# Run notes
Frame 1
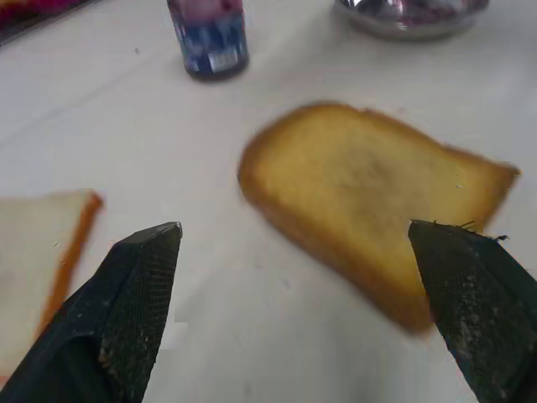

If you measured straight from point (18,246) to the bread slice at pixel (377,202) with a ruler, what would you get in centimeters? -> ~19.9 cm
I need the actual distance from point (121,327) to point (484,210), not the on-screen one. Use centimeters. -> ~17.8 cm
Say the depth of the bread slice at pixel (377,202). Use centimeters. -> ~17.4 cm
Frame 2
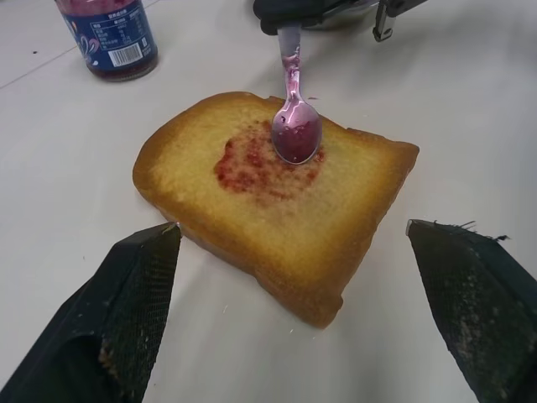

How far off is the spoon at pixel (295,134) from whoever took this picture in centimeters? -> ~17.4 cm
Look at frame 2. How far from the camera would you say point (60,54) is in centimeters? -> ~29.8 cm
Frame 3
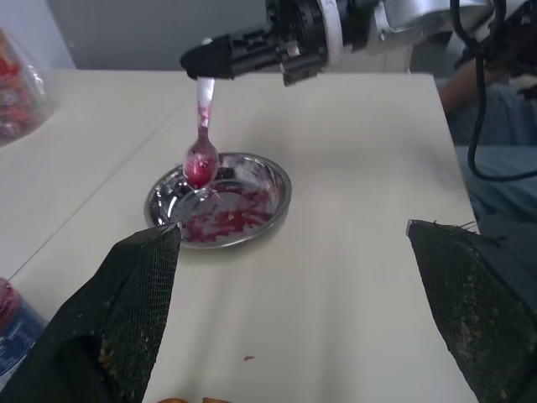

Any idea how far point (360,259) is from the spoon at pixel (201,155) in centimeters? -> ~16.2 cm
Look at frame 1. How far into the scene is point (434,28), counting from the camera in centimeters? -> ~28.5 cm
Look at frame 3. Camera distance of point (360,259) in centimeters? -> ~27.2 cm
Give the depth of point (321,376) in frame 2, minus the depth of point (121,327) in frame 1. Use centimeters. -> 7.2 cm
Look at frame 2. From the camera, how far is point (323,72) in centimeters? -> ~26.5 cm
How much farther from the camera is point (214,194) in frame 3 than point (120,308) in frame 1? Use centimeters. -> 27.9 cm
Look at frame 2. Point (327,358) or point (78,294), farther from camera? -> Point (327,358)
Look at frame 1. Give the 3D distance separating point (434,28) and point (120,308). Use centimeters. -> ~32.8 cm
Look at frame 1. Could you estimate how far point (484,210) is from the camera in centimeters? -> ~17.1 cm
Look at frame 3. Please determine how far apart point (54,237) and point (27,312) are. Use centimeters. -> ~13.6 cm
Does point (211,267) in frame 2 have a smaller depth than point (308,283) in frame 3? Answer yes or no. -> Yes
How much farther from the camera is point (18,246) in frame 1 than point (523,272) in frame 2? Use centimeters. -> 12.1 cm
